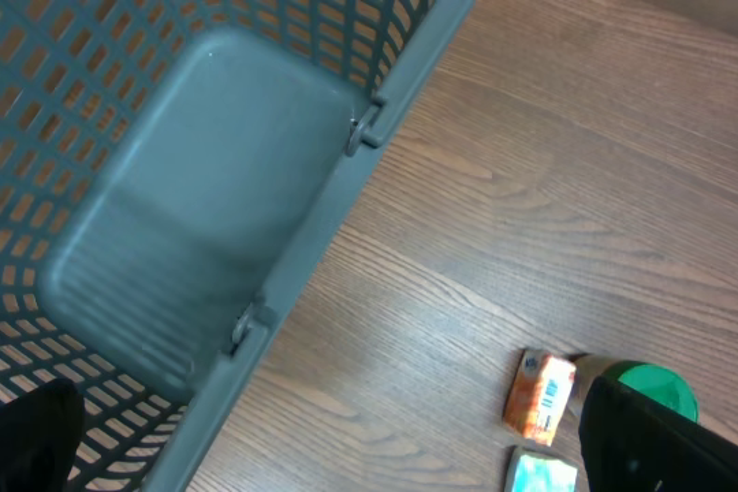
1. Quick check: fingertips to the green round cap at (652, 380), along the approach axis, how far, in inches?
roughly 7.7 inches
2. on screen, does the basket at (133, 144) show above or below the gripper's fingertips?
above
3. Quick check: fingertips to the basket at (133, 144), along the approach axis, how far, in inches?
roughly 15.5 inches
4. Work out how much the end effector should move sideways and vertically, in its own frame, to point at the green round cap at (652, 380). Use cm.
right: 26.5 centimetres, down: 17.6 centimetres
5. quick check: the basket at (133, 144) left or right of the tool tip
left
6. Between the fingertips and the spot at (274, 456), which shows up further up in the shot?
the fingertips
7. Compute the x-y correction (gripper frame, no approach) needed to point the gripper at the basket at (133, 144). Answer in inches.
left: 7.7 inches, down: 1.4 inches
